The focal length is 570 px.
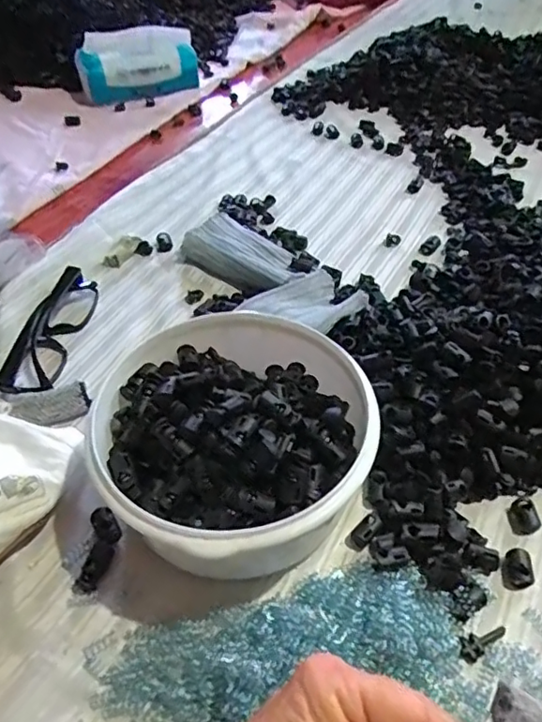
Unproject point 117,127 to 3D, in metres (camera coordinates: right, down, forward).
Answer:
(-0.219, -0.333, 0.815)

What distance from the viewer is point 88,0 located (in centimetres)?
97.1

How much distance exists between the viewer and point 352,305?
456mm

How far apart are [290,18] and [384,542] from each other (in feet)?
3.552

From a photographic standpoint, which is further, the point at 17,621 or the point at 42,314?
the point at 42,314

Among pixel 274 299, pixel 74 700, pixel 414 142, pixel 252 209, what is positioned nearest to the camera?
pixel 74 700

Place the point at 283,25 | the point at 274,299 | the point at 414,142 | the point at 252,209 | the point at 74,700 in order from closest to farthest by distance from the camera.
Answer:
the point at 74,700 → the point at 274,299 → the point at 252,209 → the point at 414,142 → the point at 283,25

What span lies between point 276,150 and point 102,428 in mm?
500

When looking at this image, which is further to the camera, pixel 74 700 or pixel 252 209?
pixel 252 209

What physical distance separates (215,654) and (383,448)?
0.155 meters

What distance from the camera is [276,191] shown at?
63.9 cm

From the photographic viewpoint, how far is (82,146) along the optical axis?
0.762 meters

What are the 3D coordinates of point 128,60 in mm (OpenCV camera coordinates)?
(-202, -428, 811)

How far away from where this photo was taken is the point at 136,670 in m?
0.299

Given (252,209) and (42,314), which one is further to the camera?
(252,209)

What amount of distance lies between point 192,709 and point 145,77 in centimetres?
81.7

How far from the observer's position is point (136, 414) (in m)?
0.340

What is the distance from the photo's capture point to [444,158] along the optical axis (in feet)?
2.172

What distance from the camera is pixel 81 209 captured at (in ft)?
2.123

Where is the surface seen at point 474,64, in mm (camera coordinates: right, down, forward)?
(286, -419, 804)

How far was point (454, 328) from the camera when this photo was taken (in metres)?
0.412

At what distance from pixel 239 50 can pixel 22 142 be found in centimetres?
43.8

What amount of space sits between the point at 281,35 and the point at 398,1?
27.3 centimetres
